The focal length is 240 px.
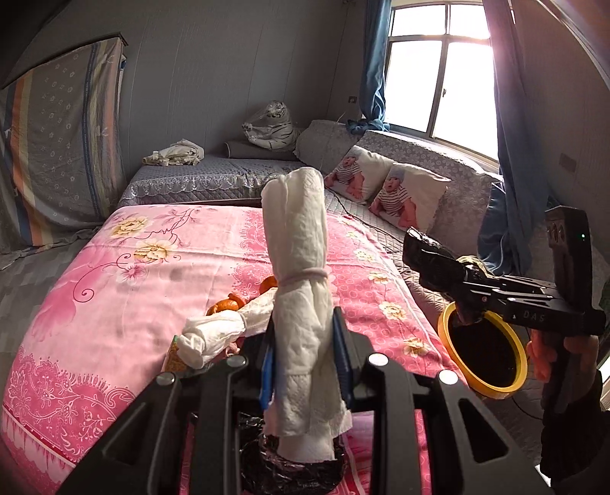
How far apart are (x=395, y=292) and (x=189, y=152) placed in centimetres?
183.7

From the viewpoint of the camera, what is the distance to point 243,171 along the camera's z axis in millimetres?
1556

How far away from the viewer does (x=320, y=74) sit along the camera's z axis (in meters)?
2.057

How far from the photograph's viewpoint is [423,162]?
4.038ft

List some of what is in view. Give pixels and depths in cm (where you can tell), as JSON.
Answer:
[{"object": "striped mattress", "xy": [57, 144]}, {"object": "yellow-rimmed bin", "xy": [482, 355], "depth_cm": 43.8}, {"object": "pink bed", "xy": [126, 267], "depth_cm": 34.4}]

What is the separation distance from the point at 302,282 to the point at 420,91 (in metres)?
2.295

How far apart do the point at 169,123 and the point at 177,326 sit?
7.341 feet

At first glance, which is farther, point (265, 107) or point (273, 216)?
point (265, 107)

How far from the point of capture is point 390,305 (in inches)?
15.25

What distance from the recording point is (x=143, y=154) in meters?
1.669

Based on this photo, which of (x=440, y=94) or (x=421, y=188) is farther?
(x=440, y=94)

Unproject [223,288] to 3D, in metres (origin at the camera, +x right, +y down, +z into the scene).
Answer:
(-0.133, 0.048, 0.368)

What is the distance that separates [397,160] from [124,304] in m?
1.582

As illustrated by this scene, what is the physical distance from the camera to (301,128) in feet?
7.399

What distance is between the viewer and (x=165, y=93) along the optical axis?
1473 millimetres

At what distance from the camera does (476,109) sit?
115.0 centimetres

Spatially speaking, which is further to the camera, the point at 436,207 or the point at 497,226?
the point at 436,207

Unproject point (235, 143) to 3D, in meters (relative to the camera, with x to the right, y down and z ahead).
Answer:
(-0.657, -1.083, 1.943)
